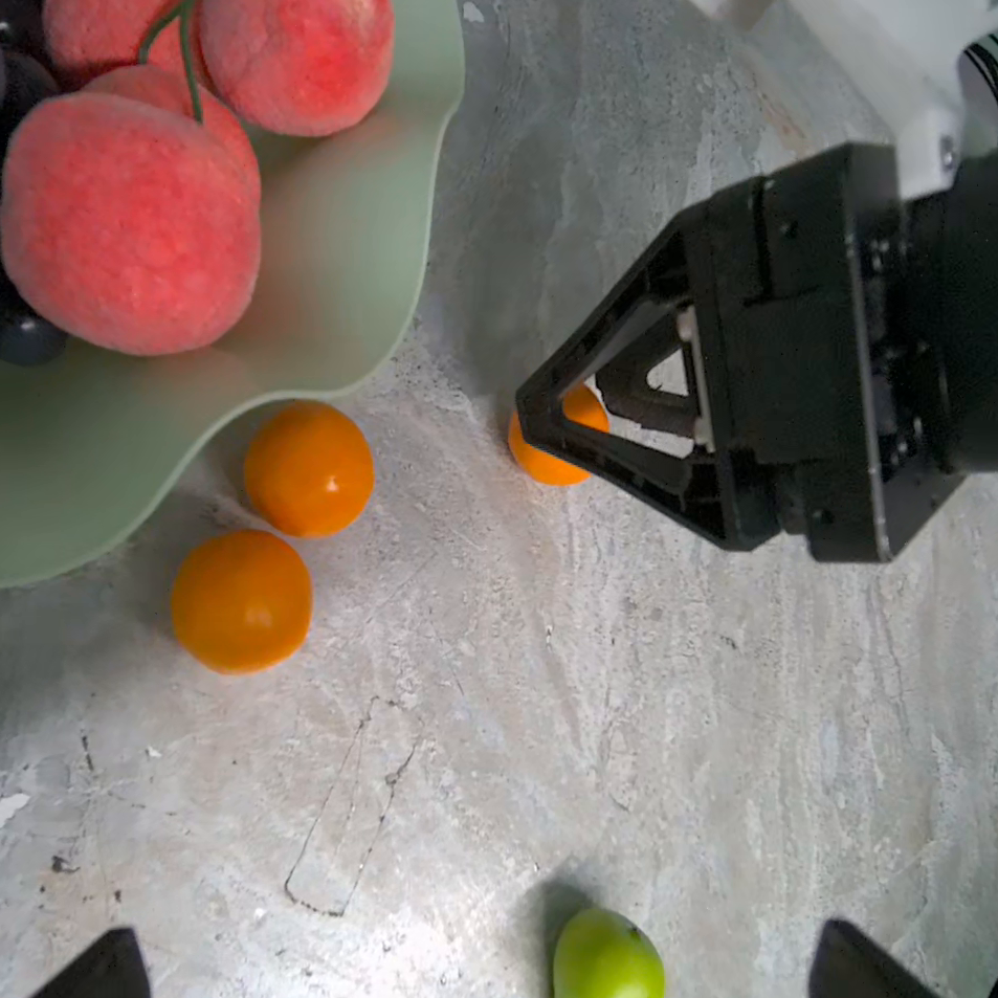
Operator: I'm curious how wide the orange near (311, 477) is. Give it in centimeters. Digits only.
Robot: 3.1
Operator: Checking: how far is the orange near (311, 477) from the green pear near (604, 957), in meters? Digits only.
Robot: 0.152
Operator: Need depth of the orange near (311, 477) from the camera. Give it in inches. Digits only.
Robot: 6.8
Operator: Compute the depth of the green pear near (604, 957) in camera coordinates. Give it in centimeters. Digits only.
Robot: 20.4
